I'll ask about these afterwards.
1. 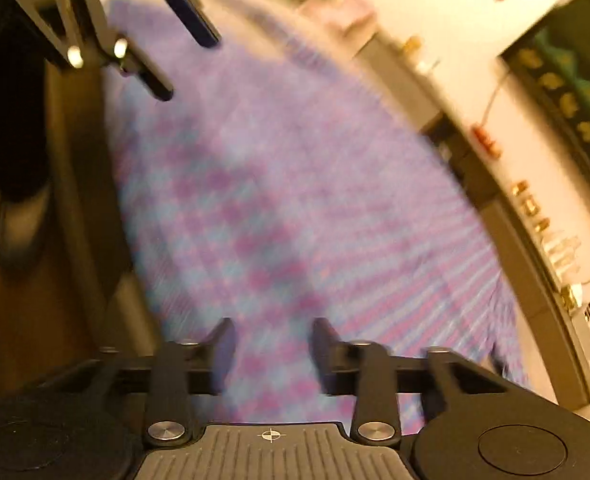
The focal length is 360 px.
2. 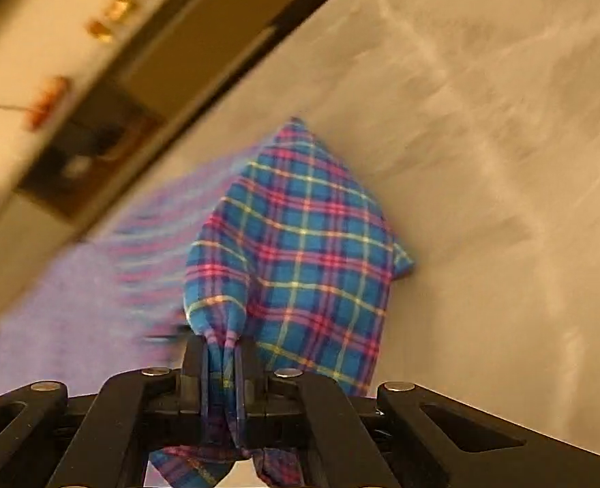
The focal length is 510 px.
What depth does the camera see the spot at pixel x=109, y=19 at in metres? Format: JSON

{"value_m": 1.51}

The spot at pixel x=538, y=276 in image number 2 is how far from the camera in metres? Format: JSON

{"value_m": 0.21}

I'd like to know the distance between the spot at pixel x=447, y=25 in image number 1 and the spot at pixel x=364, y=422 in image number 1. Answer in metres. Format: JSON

{"value_m": 2.32}

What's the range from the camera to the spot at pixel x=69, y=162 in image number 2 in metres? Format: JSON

{"value_m": 1.65}

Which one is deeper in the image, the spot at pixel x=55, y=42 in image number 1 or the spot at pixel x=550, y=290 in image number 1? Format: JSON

{"value": "spot at pixel x=550, y=290 in image number 1"}

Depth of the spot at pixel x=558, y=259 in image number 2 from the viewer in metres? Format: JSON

{"value_m": 0.21}

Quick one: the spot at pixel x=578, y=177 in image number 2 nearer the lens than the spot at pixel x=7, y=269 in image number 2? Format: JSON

{"value": true}

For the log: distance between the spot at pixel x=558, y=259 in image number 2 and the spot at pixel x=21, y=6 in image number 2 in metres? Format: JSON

{"value_m": 1.79}

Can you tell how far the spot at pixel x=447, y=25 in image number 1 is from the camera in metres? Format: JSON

{"value_m": 1.73}

